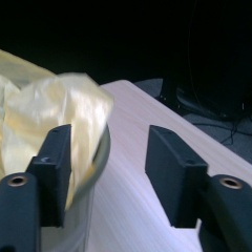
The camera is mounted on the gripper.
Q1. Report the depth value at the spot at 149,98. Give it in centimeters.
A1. Its depth is about 67 cm.

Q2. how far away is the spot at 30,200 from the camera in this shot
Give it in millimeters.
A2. The spot at 30,200 sits about 57 mm away.

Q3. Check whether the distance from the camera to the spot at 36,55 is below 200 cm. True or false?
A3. true

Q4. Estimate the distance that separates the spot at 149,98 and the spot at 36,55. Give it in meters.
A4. Roughly 0.81 m.

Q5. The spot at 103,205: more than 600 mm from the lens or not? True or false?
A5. false

